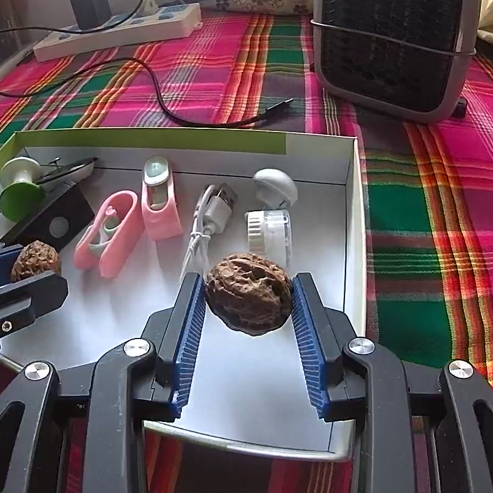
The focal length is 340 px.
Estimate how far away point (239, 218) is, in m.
0.182
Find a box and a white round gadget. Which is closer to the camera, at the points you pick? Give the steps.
Box: pixel (248, 400), depth: about 12.0 cm
White round gadget: pixel (275, 188), depth: about 16.5 cm
Compare the depths: 12.0 < 16.5
Closer to the camera: box
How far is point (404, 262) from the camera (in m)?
0.156
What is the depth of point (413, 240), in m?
0.164
